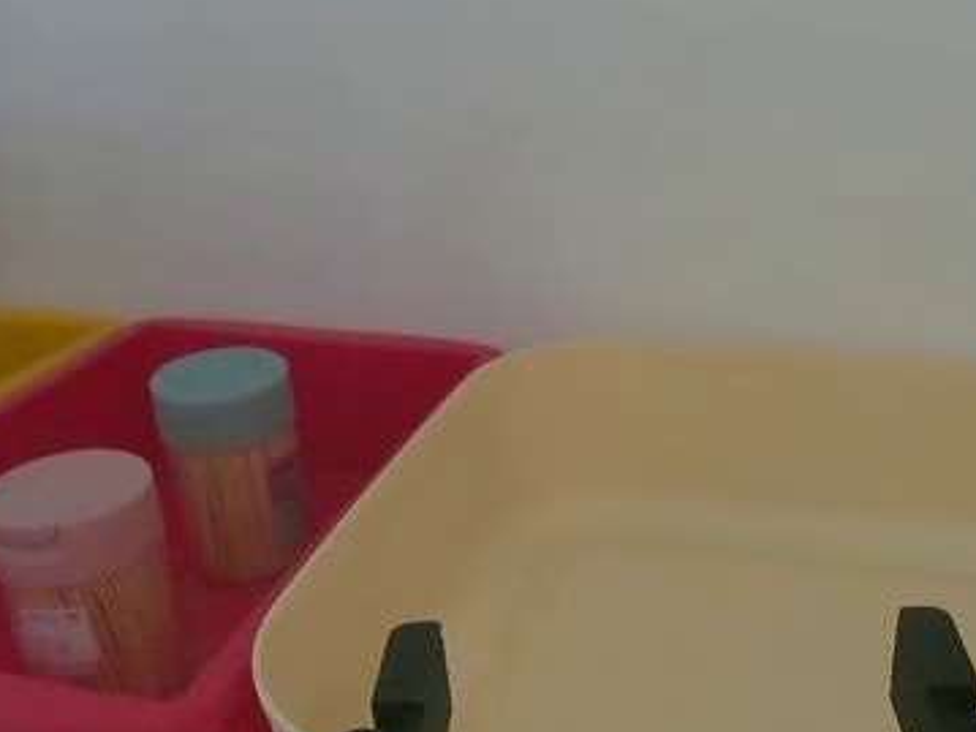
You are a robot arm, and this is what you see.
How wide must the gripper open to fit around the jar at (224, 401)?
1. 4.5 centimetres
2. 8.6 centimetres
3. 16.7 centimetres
1
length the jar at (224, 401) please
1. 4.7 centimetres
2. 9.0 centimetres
2
